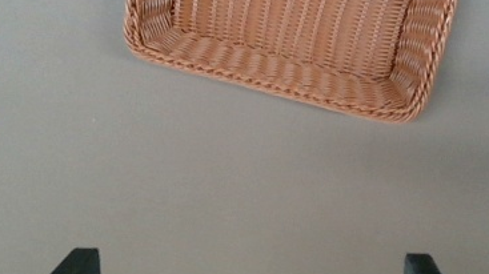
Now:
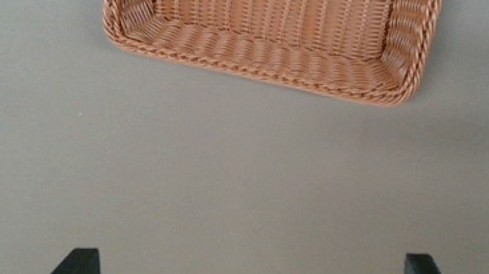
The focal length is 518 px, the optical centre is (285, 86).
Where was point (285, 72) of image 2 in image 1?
[297, 87]
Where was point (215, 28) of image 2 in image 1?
[230, 42]
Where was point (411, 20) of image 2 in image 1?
[420, 42]
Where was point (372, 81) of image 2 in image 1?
[380, 99]
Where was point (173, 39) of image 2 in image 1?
[190, 50]
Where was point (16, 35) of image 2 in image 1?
[36, 40]
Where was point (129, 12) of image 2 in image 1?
[149, 23]
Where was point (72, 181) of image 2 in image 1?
[82, 186]
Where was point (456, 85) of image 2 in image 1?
[461, 107]
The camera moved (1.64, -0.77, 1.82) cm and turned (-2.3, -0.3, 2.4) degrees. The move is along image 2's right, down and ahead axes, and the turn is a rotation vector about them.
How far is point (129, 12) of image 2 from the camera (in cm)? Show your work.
Same point in image 1: (149, 23)
Lens distortion: small
Corrected for the turn = (149, 23) rotated by (2.3, 0.3, -2.4) degrees = (148, 8)
Parallax in x = 148 − 129 = 19 px
Pixels from centre = 148 − 285 = -137 px
Depth = (focal length × move right − pixels from centre × move ahead) ÷ parallax = (518 × 1.64 − (-137) × 1.82) ÷ 19 = (849.52 − (-249.34)) ÷ 19 = 1098.86 ÷ 19 = 57.8 cm
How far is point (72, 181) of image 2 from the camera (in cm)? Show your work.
Same point in image 1: (82, 186)
Lens distortion: small
Corrected for the turn = (82, 186) rotated by (2.3, 0.3, -2.4) degrees = (90, 173)
Parallax in x = 90 − 72 = 18 px
Pixels from centre = 90 − 285 = -195 px
Depth = (focal length × move right − pixels from centre × move ahead) ÷ parallax = (518 × 1.64 − (-195) × 1.82) ÷ 18 = (849.52 − (-354.9)) ÷ 18 = 1204.42 ÷ 18 = 66.9 cm
